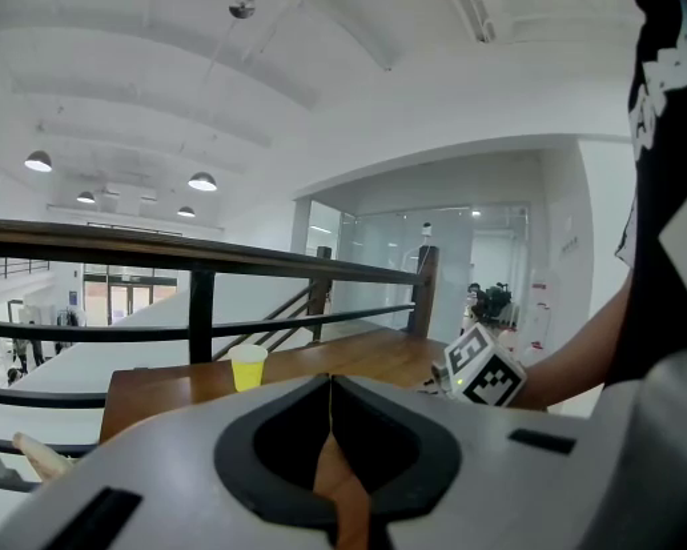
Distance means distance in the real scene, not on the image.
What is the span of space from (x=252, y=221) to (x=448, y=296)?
14.430 ft

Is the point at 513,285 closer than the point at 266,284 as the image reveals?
No

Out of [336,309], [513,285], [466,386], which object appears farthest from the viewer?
[336,309]

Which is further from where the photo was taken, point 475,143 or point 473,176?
point 473,176

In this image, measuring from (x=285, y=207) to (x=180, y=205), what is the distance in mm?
3857

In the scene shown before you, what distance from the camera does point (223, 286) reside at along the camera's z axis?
177.6cm

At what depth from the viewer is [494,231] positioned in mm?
3041

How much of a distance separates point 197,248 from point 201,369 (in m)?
0.28

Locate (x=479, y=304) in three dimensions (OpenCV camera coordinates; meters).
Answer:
(2.404, 0.509, 3.207)

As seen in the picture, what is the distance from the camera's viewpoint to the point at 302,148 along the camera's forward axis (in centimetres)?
296.3

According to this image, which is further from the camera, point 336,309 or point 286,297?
point 336,309

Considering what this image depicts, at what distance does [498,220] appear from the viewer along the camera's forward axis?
298.6cm

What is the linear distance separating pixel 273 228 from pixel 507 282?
14.113 ft

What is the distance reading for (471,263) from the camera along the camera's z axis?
3.24 m

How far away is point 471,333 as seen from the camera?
0.23 m

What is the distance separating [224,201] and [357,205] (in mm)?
4146

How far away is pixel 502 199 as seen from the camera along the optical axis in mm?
2561

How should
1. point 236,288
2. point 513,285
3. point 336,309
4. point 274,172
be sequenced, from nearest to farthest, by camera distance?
1. point 236,288
2. point 513,285
3. point 274,172
4. point 336,309

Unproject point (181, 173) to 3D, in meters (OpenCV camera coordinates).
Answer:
(-4.224, -2.718, 4.044)

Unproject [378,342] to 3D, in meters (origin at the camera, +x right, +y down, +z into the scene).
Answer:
(0.136, 0.259, 0.746)

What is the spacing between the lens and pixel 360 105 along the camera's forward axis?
2.18 metres

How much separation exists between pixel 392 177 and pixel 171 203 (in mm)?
5874

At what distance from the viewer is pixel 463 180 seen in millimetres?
2545
